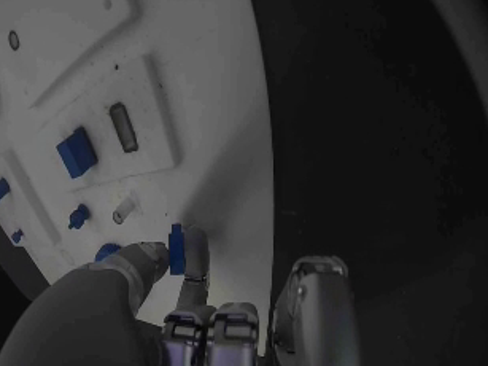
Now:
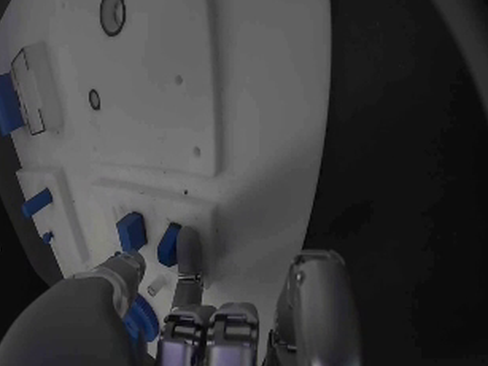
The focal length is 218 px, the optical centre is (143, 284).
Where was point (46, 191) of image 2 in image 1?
[2, 181]
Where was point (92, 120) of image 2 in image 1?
[16, 62]
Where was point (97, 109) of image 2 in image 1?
[18, 47]
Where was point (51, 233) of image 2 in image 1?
[20, 230]
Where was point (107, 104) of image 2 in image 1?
[25, 37]
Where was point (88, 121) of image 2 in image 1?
[14, 68]
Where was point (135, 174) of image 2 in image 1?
[68, 90]
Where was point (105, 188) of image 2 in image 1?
[45, 127]
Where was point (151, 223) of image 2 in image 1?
[93, 128]
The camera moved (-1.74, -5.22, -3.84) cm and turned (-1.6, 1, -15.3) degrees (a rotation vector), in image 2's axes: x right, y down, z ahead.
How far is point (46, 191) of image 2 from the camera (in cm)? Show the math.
Match in image 1: (2, 181)
Lens distortion: too large to triangulate
Depth ≈ 24.5 cm
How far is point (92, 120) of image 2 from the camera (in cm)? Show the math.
Match in image 1: (16, 62)
Lens distortion: too large to triangulate
Depth ≈ 14.2 cm
